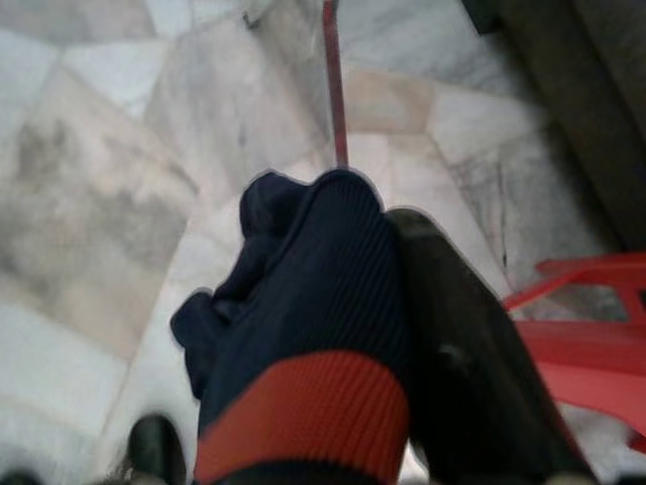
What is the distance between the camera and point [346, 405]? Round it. Approximately 7 cm.
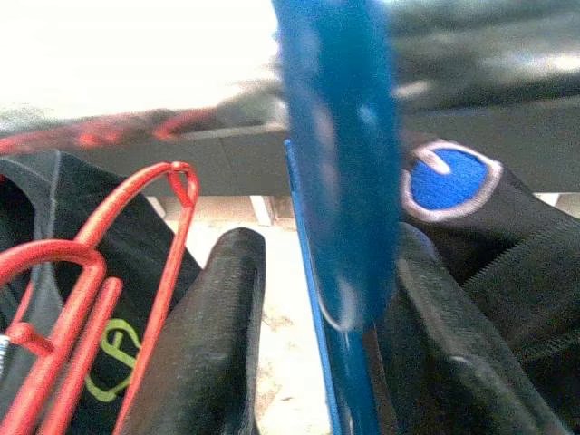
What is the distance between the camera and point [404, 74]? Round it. Approximately 7 cm.
